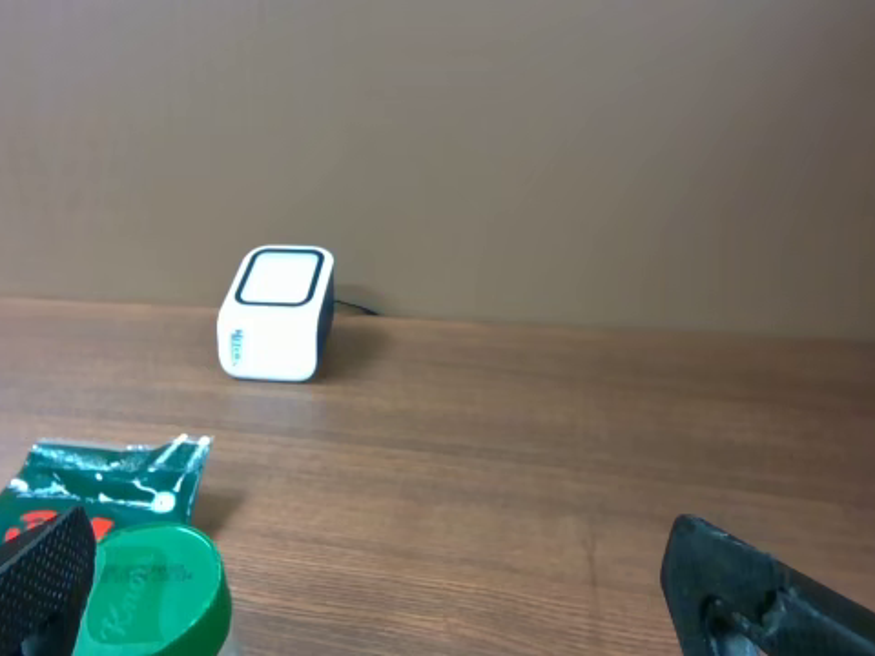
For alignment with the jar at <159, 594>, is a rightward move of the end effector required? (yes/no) No.
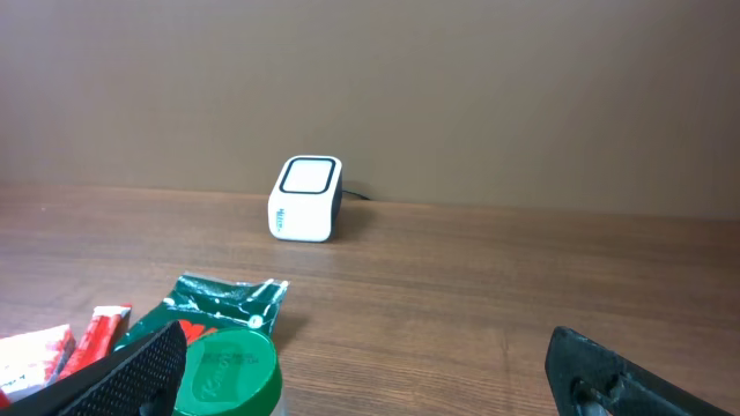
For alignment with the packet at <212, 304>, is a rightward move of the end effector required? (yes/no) No.
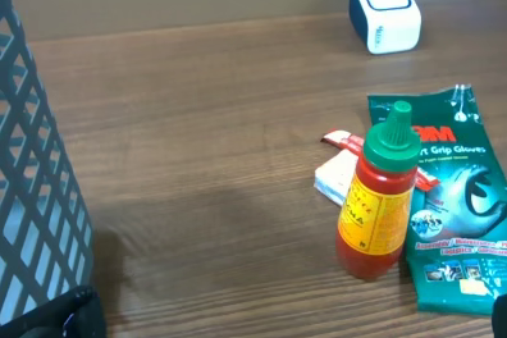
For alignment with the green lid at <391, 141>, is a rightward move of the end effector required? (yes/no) Yes.
